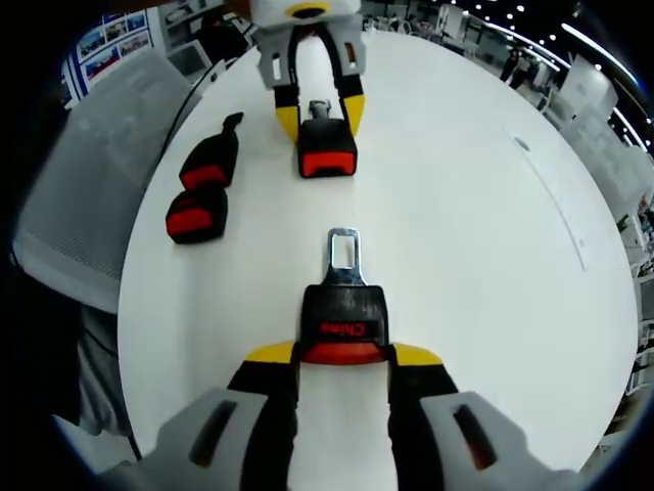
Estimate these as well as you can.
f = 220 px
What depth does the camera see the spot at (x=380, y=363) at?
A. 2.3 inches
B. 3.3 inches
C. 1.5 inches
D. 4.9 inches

D

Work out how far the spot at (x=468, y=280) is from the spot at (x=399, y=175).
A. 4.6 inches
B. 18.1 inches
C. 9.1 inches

A

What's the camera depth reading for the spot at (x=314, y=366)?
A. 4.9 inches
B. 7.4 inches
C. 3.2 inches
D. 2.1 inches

A

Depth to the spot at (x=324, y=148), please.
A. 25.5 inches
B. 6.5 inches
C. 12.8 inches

B

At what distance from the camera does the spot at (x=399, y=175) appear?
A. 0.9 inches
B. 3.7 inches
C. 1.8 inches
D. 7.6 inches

D

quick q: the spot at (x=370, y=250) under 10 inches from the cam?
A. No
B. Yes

B

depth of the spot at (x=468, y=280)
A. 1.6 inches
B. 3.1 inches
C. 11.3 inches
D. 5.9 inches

D

